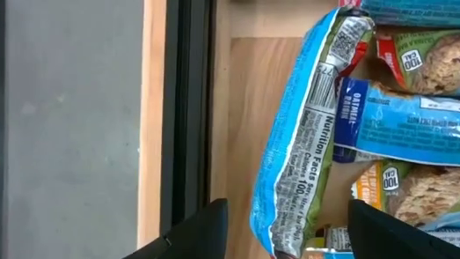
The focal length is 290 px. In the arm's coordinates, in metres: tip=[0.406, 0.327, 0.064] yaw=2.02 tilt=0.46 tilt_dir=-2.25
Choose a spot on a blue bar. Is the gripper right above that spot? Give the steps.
Blue bar: pixel (300, 151)
Where the gripper would land: (292, 207)
Offset right in the image ≈ 0.003 m
Offset up in the image ≈ 0.025 m
Image right, in the arm's axes = (cos(yaw), sin(yaw)) = (cos(2.02), sin(2.02)) = (-0.434, 0.901)
Image up, in the arm's axes = (-sin(yaw), cos(yaw)) = (-0.901, -0.434)
Move = offset right × image right + offset up × image up = 0.003 × (-0.434, 0.901) + 0.025 × (-0.901, -0.434) = (-0.024, -0.008) m
Target = tip + move = (0.406, 0.327) + (-0.024, -0.008) = (0.382, 0.319) m
Length of the move = √((-0.024)² + (-0.008)²) = 0.025 m
Lined up (within 0.02 m)? 0.025 ≥ 0.02, so no
